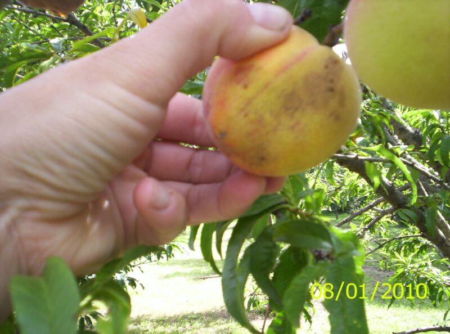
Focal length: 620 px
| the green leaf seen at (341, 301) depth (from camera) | 0.439 m |
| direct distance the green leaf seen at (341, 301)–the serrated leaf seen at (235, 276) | 0.085 m |
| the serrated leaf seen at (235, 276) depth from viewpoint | 0.479 m |
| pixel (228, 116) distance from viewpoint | 0.459 m |
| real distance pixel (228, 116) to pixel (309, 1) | 0.122 m |
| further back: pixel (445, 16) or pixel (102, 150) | pixel (102, 150) |
